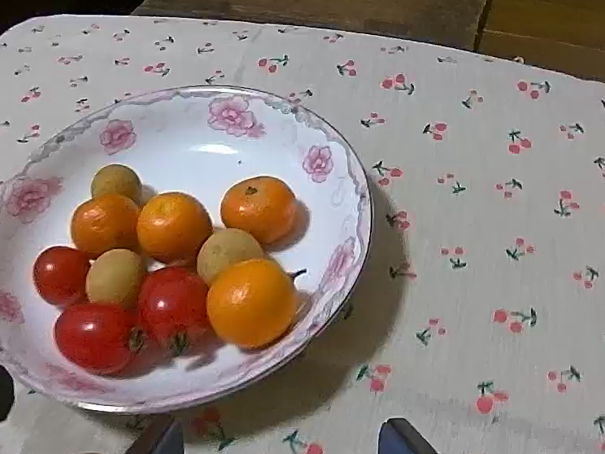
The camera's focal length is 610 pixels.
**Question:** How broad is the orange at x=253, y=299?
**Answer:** About 0.035 metres.

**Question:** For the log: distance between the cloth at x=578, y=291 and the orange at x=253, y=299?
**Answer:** roughly 0.147 metres

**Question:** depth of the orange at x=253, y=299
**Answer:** The depth is 0.226 metres.

